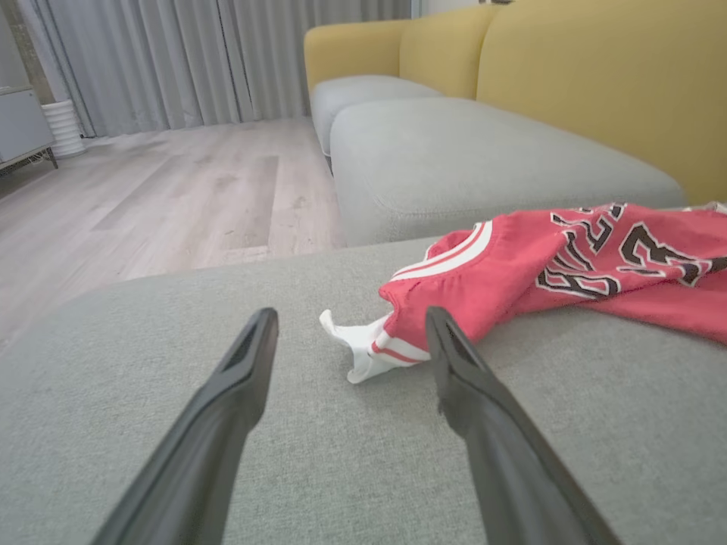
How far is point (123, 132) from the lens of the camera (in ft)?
10.313

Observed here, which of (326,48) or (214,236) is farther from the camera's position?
(326,48)

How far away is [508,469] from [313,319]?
23.6cm

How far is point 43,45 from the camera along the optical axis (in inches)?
105.54

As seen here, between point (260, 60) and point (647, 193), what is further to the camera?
point (260, 60)

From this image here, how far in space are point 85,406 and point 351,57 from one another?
2.702 metres

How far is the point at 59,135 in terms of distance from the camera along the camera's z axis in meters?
2.400

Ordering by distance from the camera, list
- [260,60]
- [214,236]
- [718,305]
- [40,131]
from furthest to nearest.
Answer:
[260,60]
[40,131]
[214,236]
[718,305]

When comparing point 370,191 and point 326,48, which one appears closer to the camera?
point 370,191

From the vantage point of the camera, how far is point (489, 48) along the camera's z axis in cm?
138.9

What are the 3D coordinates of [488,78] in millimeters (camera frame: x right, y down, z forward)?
(462, -722, 1411)

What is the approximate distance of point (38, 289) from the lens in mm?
1050

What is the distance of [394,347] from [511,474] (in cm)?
14.0

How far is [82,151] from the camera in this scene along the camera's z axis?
8.432ft

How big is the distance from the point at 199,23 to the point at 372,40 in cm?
150.3

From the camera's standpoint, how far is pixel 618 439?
188mm

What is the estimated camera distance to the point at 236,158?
2.201 m

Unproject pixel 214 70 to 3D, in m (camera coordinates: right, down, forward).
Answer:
(-1.233, -1.675, 3.060)

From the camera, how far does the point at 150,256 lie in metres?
1.188

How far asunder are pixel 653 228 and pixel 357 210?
48.2 centimetres

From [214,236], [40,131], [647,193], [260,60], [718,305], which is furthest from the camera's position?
[260,60]

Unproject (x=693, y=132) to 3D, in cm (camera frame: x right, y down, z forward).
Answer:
(60.1, -25.5, 68.1)

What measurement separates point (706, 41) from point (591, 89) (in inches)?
10.88
